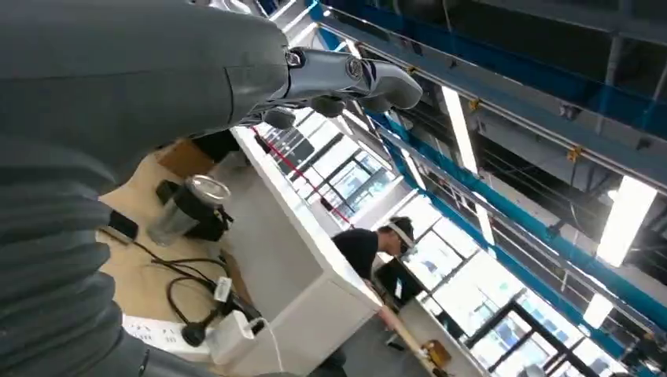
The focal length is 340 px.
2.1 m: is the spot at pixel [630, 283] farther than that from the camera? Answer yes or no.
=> yes
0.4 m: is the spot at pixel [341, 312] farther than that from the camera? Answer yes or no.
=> yes
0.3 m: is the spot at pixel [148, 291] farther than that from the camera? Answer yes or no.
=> yes
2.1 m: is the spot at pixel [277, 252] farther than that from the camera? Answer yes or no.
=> no
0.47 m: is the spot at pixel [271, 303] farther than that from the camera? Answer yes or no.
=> yes
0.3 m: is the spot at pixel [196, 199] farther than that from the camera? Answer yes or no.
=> yes
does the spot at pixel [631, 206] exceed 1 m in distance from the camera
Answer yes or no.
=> yes
